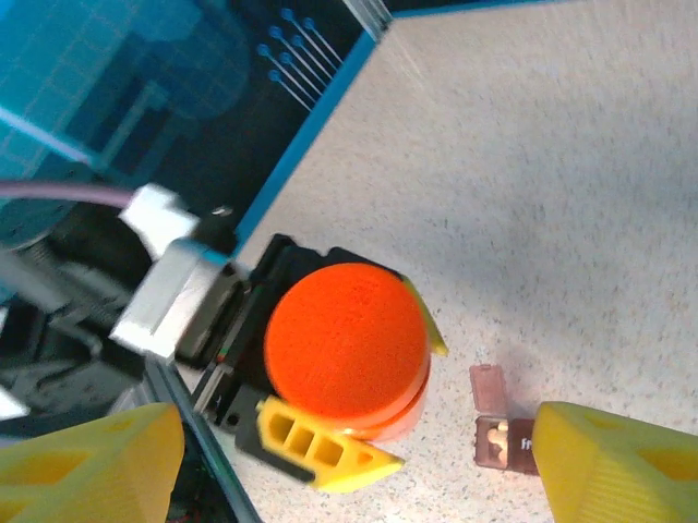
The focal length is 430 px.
Query: what's the side-to-side gap from the fingers to the orange round cap @ x=345, y=342
Result: 0.3 cm left
Query: How far should I advance the hand so its fingertips are level with the orange round cap @ x=345, y=342?
Result: about 3.6 cm
